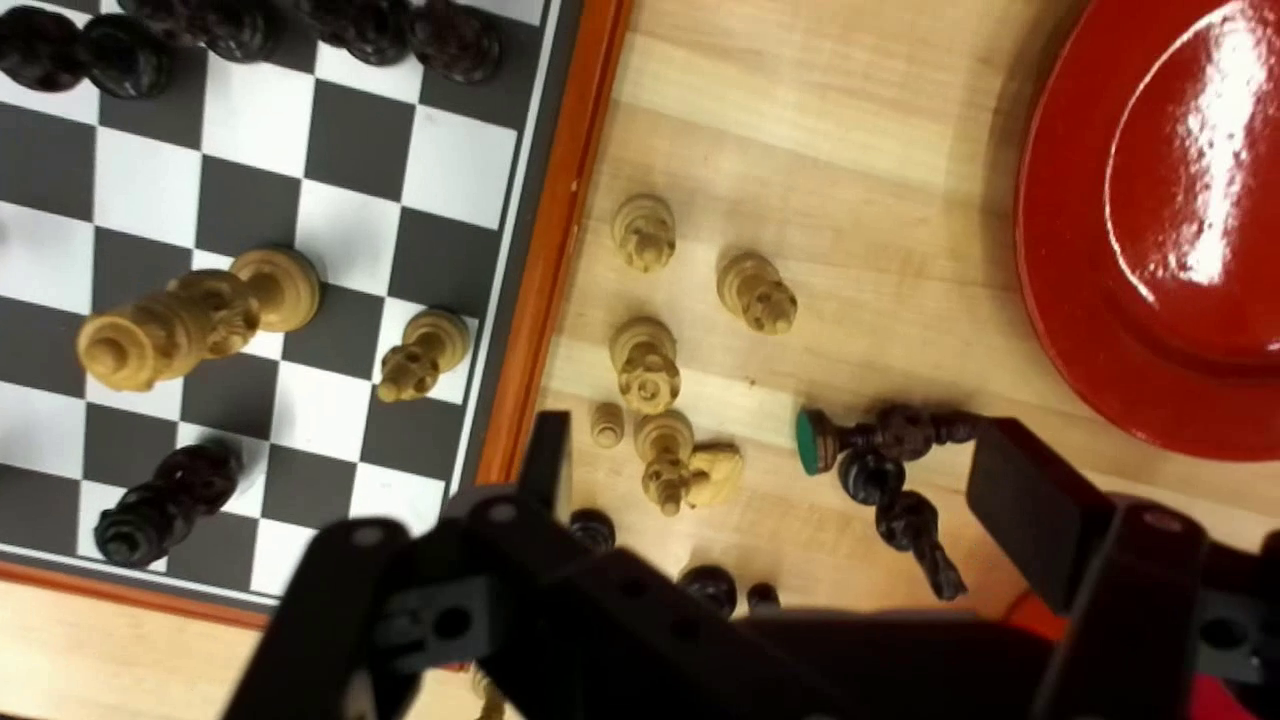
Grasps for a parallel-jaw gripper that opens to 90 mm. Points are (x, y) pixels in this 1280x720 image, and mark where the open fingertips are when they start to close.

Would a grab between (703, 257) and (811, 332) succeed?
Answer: Yes

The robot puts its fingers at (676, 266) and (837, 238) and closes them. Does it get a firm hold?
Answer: No

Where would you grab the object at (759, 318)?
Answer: [[738, 246], [781, 342]]

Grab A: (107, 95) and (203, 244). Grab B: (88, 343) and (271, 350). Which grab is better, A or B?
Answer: B

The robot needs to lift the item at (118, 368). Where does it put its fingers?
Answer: [[135, 258], [221, 390]]

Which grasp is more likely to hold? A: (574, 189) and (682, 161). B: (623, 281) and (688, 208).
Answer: B

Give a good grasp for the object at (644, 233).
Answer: [[592, 250], [696, 220]]

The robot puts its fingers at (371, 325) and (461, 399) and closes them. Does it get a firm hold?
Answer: Yes

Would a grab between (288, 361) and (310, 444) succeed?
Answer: No

